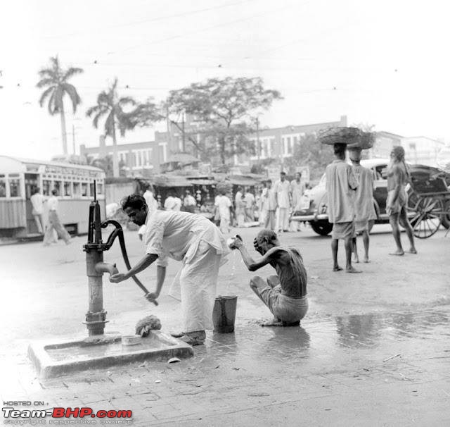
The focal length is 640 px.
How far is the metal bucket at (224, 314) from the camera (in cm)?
580.5
